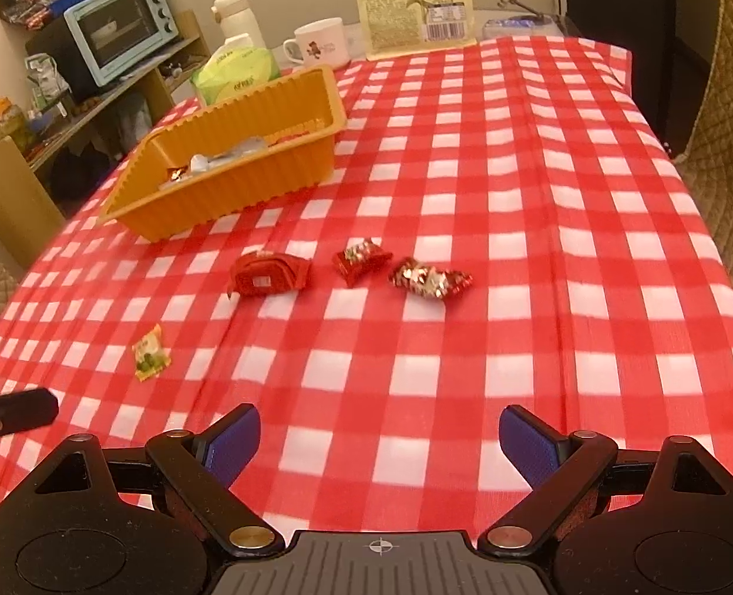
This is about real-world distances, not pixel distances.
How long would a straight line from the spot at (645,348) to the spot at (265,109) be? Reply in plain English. The distance is about 50.4 centimeters.
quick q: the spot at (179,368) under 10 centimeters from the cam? No.
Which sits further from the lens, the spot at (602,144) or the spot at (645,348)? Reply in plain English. The spot at (602,144) is more distant.
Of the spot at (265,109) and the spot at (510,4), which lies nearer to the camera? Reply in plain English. The nearer one is the spot at (265,109).
